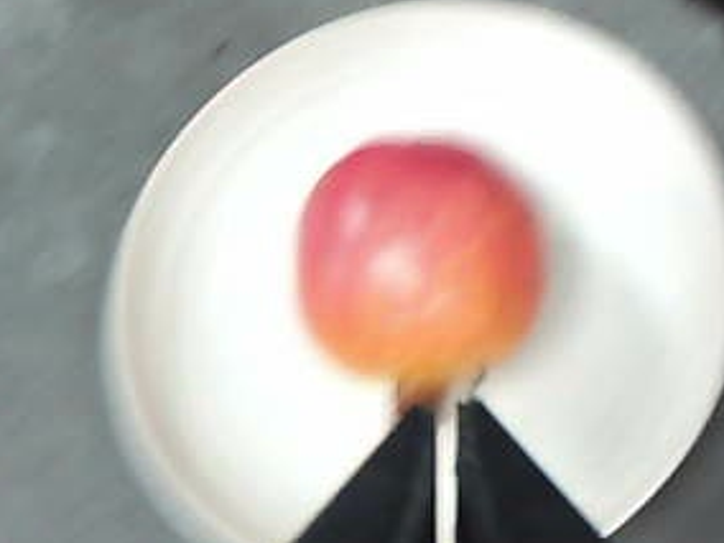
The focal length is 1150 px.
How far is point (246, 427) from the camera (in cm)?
37.2
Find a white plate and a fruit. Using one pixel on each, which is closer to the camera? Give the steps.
White plate: pixel (248, 427), depth: about 37.2 cm
Fruit: pixel (416, 246), depth: about 31.9 cm
Depths: 31.9 < 37.2
Closer: fruit
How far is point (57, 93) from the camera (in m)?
0.449
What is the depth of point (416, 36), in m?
0.423
